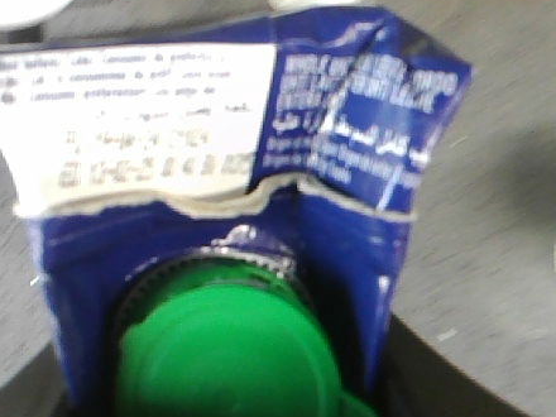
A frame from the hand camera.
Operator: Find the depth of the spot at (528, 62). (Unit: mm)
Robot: 473 mm.
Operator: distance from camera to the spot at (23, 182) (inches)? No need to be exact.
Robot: 3 in.
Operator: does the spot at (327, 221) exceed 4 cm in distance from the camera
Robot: Yes.
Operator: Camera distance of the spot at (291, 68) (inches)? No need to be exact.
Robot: 3 in.
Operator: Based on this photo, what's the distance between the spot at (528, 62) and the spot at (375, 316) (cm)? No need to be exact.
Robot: 44 cm.
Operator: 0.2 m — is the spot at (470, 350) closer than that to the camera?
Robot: No.
